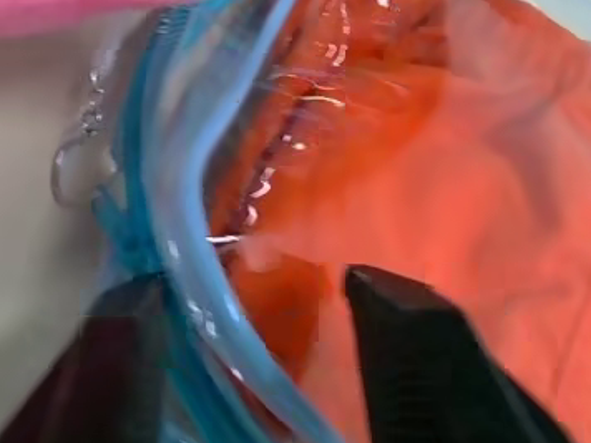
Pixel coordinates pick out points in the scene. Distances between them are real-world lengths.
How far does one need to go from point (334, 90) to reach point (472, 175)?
39 millimetres

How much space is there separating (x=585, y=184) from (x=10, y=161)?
13.9cm

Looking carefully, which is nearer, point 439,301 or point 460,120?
point 439,301

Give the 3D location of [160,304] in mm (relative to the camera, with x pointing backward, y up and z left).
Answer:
(-86, -11, 18)

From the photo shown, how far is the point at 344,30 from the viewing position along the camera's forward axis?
0.16 meters

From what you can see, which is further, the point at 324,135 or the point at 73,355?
the point at 324,135

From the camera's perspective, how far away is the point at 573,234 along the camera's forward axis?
164mm

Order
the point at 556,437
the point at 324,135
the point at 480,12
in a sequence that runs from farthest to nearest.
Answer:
the point at 480,12 → the point at 324,135 → the point at 556,437

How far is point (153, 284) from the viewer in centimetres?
8.7

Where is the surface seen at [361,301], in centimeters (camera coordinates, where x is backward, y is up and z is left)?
(-8.8, -1.1, -0.9)

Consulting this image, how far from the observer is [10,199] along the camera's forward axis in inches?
4.97

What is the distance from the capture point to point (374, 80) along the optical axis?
154 millimetres

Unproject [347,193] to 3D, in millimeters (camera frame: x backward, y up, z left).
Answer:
(-135, 6, -10)

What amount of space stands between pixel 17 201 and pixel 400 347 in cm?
8.7

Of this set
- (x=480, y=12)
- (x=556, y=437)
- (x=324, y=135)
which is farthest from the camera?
(x=480, y=12)

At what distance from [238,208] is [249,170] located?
0.41 inches

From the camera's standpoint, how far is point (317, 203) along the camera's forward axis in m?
0.13

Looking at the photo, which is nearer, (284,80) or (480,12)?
(284,80)

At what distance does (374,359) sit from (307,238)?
4.2 centimetres

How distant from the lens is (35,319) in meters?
0.12

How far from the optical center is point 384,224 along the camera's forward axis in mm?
137

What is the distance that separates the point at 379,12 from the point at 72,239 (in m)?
0.09

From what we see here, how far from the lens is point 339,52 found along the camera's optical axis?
0.498ft
